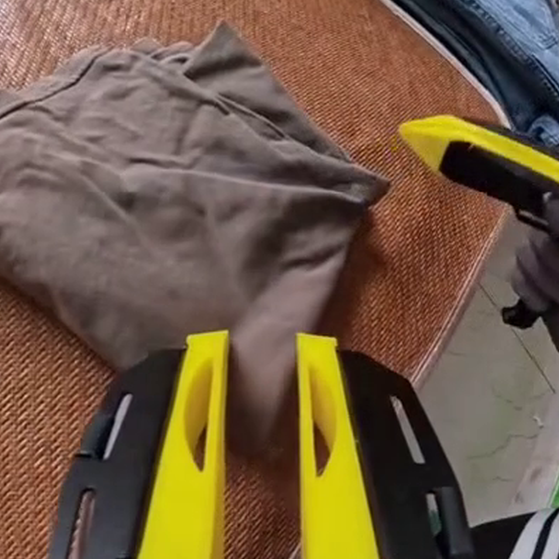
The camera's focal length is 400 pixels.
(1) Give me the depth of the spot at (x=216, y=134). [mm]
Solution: Close to 861 mm.
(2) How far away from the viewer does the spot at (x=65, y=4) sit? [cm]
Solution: Close to 82.9 cm.
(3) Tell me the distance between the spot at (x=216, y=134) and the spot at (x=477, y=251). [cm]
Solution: roughly 82.7 cm
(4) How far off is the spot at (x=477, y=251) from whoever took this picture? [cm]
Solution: Roughly 114.4 cm from the viewpoint.
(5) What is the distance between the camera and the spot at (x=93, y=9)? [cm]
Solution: I'd estimate 85.8 cm.
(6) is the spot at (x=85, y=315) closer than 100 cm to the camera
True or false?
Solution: true
